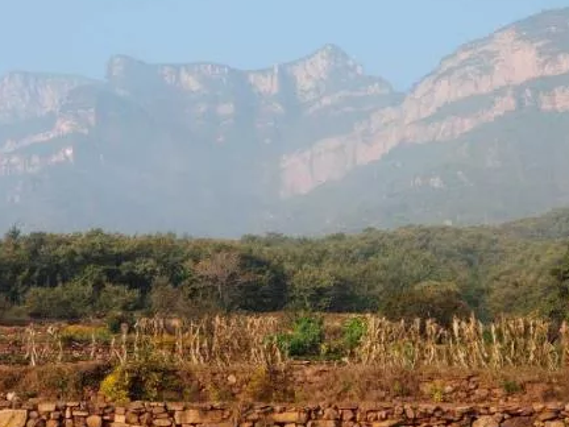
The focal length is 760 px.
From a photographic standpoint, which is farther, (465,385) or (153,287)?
(153,287)

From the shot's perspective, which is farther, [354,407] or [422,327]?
[422,327]

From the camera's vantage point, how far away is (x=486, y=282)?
220ft

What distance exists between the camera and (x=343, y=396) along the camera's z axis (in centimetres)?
1619

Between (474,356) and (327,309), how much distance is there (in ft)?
124

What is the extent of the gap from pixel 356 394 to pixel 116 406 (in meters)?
5.46

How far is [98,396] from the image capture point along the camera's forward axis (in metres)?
15.2

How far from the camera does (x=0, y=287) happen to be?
50.2 metres

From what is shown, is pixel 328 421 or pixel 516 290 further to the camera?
pixel 516 290

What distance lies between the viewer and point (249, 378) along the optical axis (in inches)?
649

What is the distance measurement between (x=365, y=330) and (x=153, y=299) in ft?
72.8

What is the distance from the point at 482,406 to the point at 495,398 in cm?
353

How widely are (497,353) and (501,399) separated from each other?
2412 mm

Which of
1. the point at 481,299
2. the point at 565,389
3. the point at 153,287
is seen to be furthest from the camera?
the point at 481,299

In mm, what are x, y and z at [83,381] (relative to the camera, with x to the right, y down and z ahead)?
(-4127, 3451, 15602)

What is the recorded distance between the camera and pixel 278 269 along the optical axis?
199 feet

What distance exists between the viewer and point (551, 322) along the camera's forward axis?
2583 centimetres

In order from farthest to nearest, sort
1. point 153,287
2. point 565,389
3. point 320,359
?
point 153,287
point 320,359
point 565,389

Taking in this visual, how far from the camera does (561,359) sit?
19.2m

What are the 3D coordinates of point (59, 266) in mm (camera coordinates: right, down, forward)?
(-15765, 3748, 53243)

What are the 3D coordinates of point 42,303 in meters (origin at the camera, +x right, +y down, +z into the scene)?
(-13.97, 5.22, 43.82)

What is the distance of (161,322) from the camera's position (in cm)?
2706

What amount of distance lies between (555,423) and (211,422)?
5750mm
